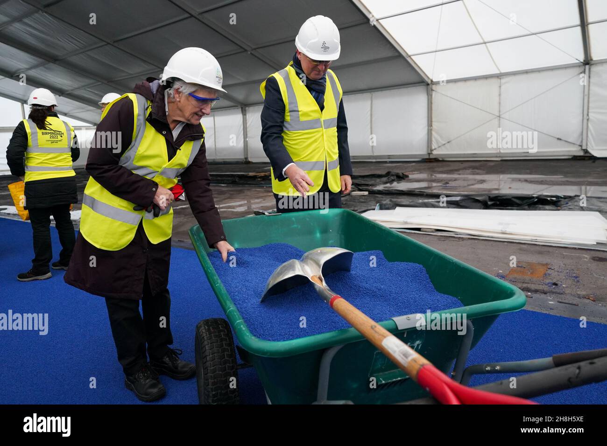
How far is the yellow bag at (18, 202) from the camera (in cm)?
355.1
